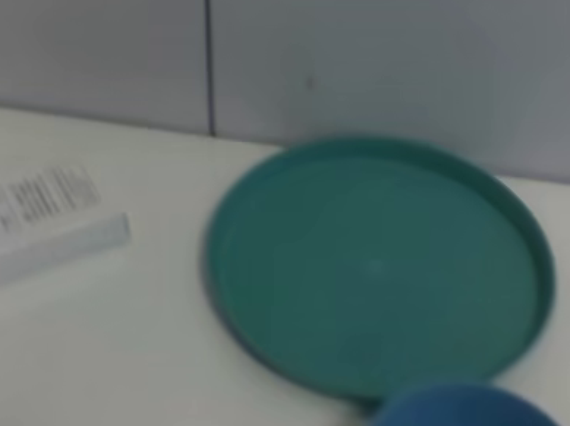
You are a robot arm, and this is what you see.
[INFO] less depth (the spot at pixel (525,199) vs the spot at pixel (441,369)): the spot at pixel (441,369)
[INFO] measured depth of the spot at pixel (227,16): 60.7 cm
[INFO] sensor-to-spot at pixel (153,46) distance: 63.3 cm
